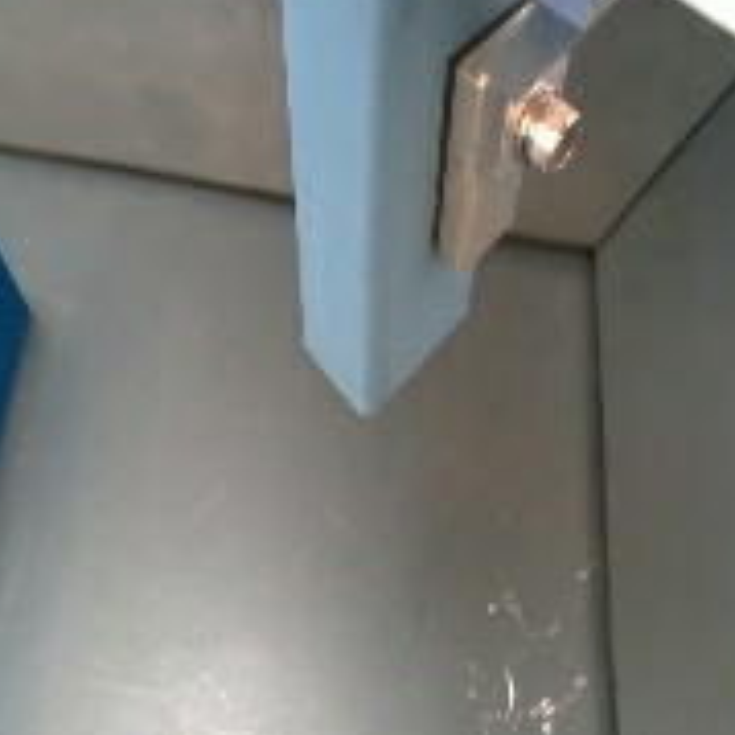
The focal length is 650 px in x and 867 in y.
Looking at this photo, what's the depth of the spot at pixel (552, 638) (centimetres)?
approx. 27.5 cm
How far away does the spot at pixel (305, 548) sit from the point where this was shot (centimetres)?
approx. 28.6 cm
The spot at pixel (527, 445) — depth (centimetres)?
approx. 30.9 cm
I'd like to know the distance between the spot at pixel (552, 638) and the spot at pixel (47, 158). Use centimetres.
approx. 33.2 cm
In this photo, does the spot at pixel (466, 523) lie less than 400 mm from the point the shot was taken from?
yes
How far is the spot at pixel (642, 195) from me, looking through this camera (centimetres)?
approx. 33.7 cm
